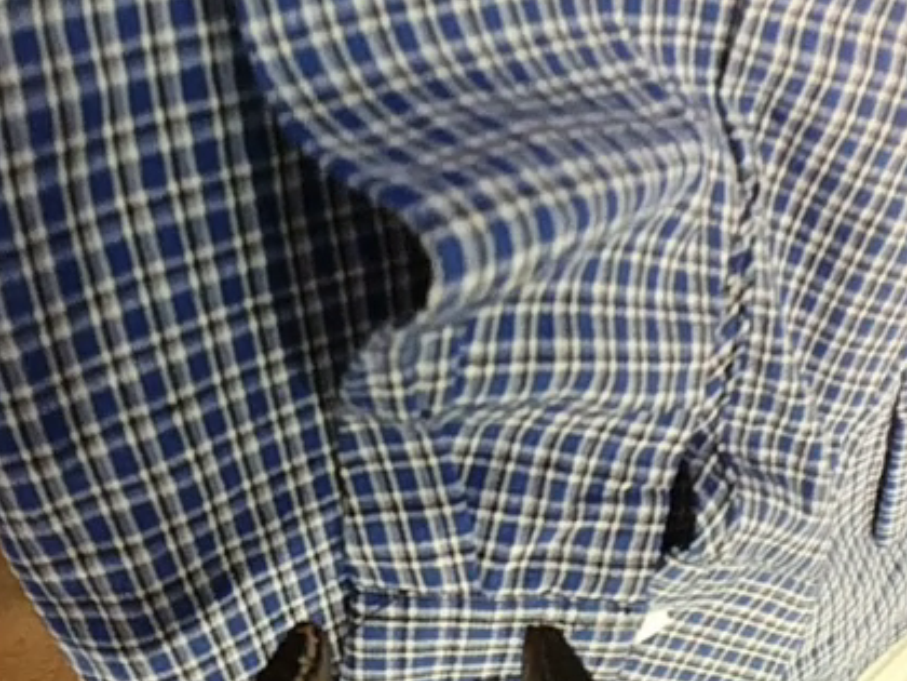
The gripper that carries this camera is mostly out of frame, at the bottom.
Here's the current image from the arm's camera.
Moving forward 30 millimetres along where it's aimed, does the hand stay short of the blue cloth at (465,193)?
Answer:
No
